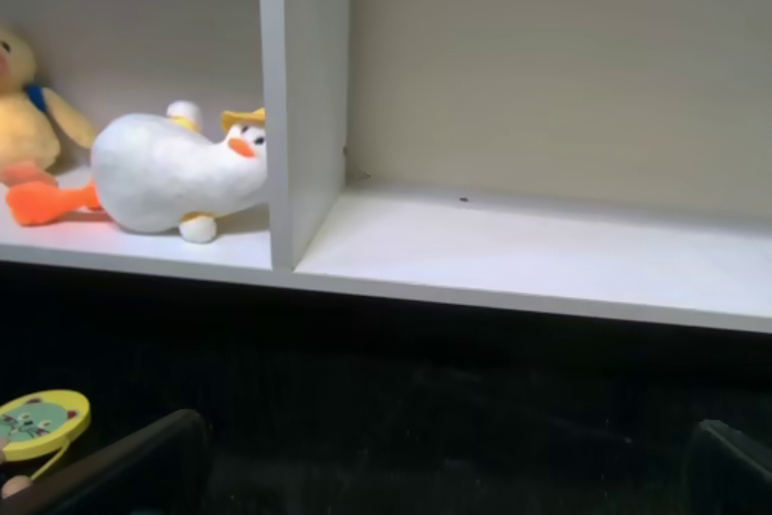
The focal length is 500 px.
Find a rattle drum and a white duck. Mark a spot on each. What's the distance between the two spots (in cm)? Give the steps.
Rattle drum: pixel (29, 426), depth ≈ 27.3 cm
White duck: pixel (176, 172), depth ≈ 29.7 cm
Difference in the image plane ≈ 15.9 cm
Depth difference = 29.7 - 27.3 = 2.4 cm
Straight-line distance = √(difference in the image plane² + depth difference²) = √(15.9² + 2.4²) = 16.1 cm
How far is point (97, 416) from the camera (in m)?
0.314
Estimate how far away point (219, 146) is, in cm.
30.6
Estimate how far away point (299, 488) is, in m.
0.281
